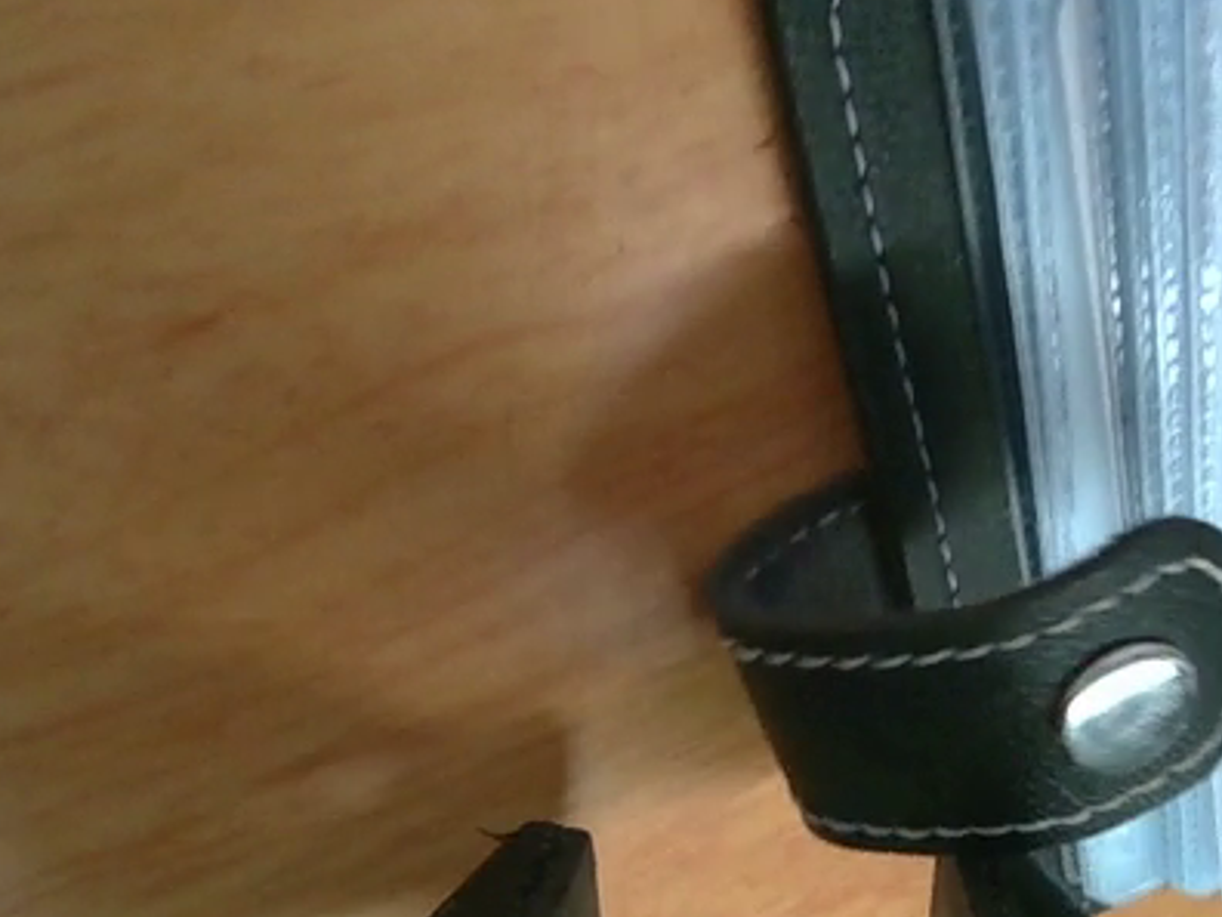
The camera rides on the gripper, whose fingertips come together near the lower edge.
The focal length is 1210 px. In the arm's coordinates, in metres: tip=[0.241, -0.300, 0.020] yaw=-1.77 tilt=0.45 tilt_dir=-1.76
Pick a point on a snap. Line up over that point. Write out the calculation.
Snap: pixel (1130, 711)
Spot straight below the gripper: (710, 805)
Offset right in the image ≈ 0.016 m
Offset up in the image ≈ 0.025 m
Image right, in the arm's axes = (cos(yaw), sin(yaw)) = (cos(-1.77), sin(-1.77)) = (-0.198, -0.980)
Image up, in the arm's axes = (-sin(yaw), cos(yaw)) = (0.980, -0.198)
Move = offset right × image right + offset up × image up = 0.016 × (-0.198, -0.980) + 0.025 × (0.980, -0.198) = (0.021, -0.021) m
New position = tip + move = (0.241, -0.300) + (0.021, -0.021) = (0.262, -0.321) m
Distance to move = √(0.021² + (-0.021)²) = 0.030 m
Lined up before the move (within 0.02 m)? 0.030 ≥ 0.02, so no
